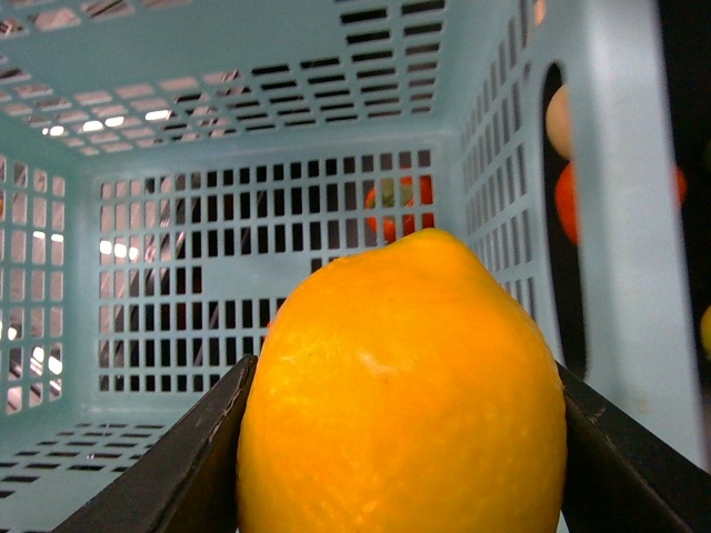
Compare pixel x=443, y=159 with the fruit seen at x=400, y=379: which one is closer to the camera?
That's the fruit seen at x=400, y=379.

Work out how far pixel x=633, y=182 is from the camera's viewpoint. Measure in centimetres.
Estimated at 11.9 cm.

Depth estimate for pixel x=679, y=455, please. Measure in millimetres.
Looks like 67 mm.

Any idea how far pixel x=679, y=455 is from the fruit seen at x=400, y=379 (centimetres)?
4.4 cm or so.

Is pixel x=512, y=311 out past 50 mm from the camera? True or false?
True.

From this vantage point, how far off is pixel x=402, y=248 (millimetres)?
Roughly 91 mm from the viewpoint.

